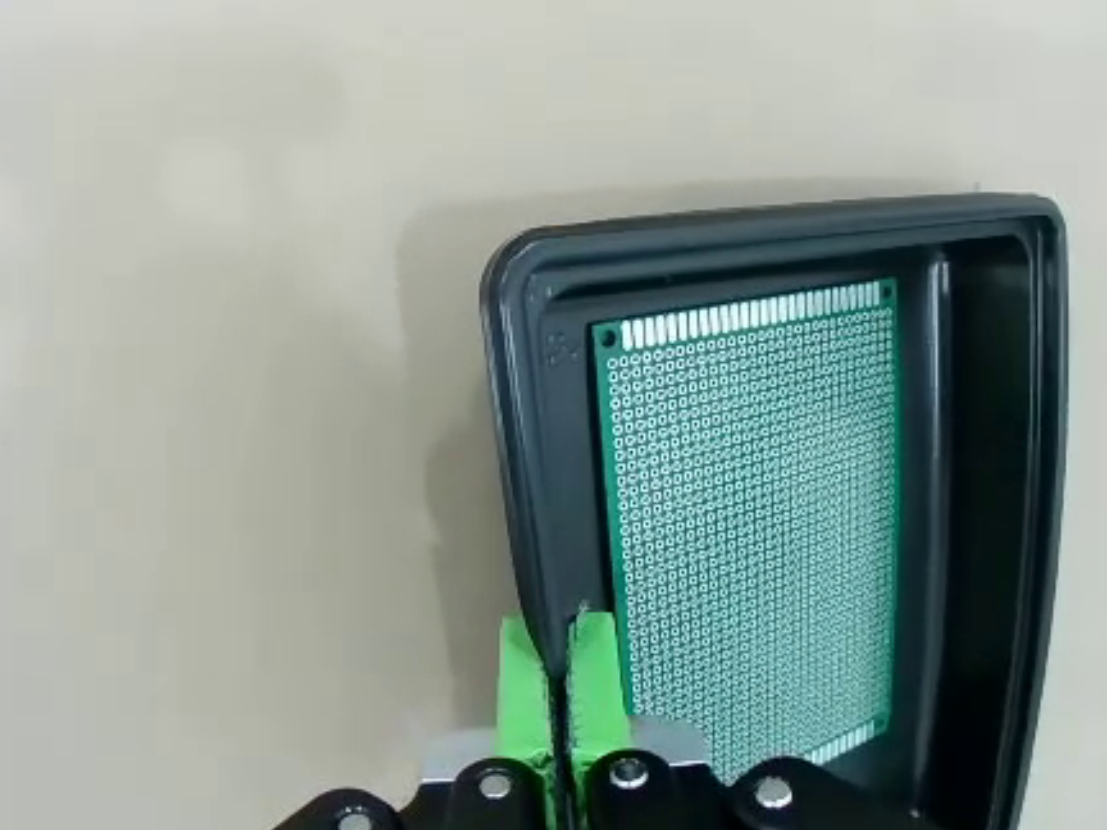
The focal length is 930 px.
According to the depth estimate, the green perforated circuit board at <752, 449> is 17.5 cm from the camera.
